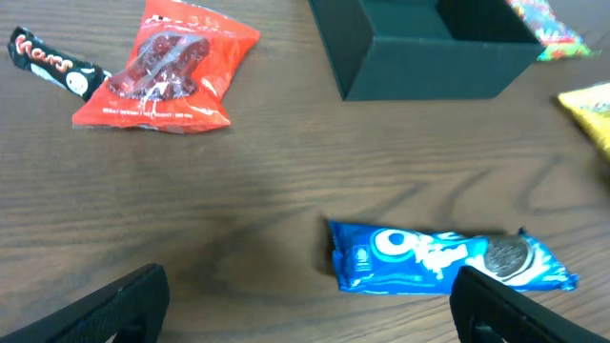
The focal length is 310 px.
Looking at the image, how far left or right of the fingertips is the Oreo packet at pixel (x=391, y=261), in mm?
right: 56 mm
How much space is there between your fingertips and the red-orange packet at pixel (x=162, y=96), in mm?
200 mm
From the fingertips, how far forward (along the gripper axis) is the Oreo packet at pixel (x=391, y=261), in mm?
86 mm
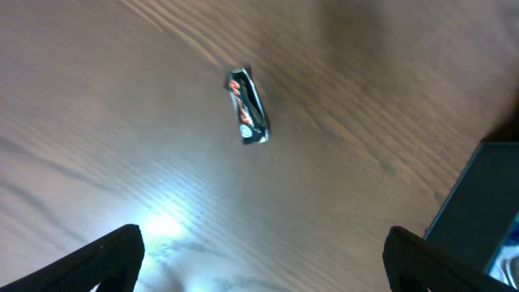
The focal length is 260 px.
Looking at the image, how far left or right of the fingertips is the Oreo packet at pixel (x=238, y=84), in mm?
left: 23 mm
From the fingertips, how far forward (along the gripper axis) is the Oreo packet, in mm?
199 mm
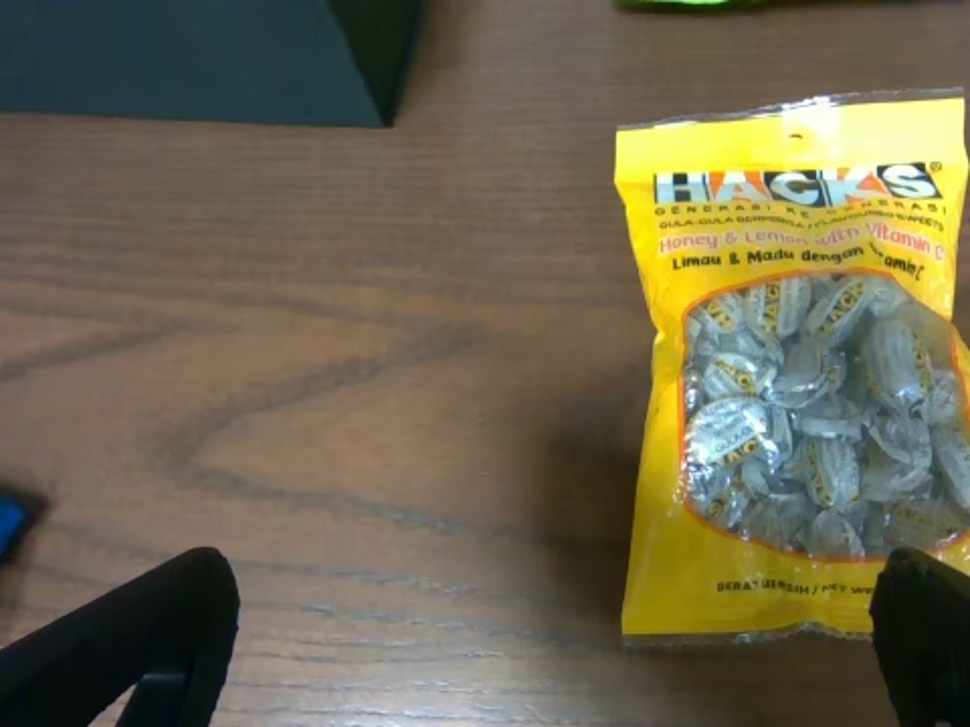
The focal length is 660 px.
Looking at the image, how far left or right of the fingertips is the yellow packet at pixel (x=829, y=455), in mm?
right: 74 mm
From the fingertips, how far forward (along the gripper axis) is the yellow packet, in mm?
78 mm
